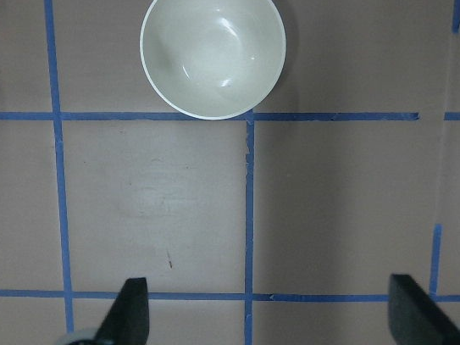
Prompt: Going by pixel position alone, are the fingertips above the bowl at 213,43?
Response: No.

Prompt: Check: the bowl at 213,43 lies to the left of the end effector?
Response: Yes.

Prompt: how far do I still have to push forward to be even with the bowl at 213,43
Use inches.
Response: Estimated 12.9 in.

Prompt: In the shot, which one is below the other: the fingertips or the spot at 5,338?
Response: In the shot, the spot at 5,338 is below the fingertips.

